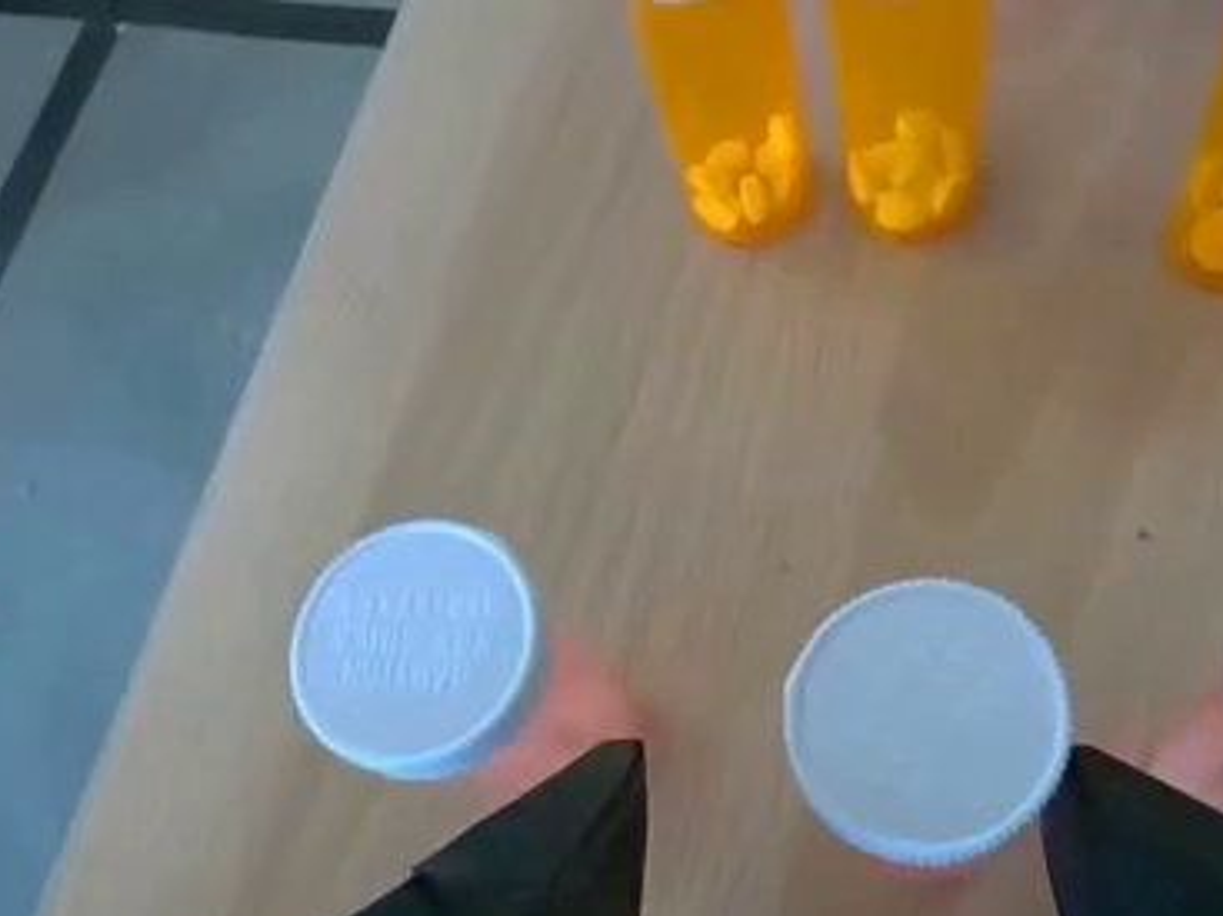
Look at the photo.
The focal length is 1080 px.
The toppled orange bottle at pixel [928, 68] is the target; the vertical direction the white cap at pixel [928, 701] needs to travel in the image is up.
Pushing the toppled orange bottle at pixel [928, 68] to the white cap at pixel [928, 701] moves it, in depth from the camera, closer
